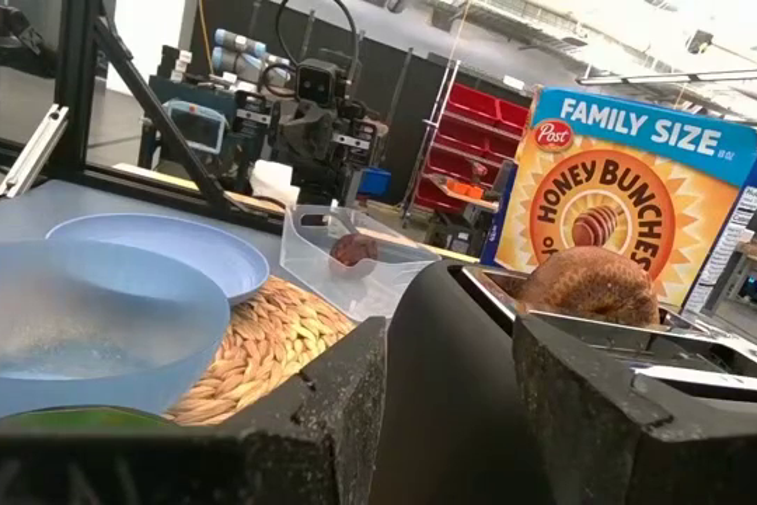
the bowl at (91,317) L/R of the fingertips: Left
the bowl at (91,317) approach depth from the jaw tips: 19.9 centimeters
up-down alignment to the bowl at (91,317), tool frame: Down by 10.5 centimeters
